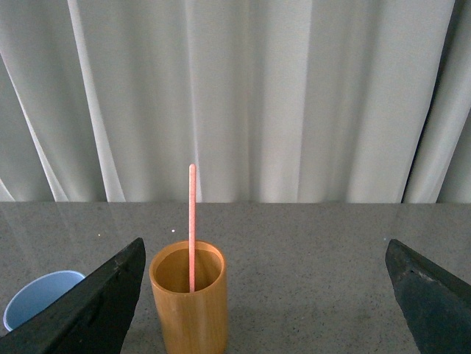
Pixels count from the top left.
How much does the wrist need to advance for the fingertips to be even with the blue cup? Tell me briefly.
The blue cup: 14.8 centimeters.
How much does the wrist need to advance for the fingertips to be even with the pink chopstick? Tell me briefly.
The pink chopstick: 18.6 centimeters.
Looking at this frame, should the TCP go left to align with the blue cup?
yes
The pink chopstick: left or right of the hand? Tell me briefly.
I'd say left.
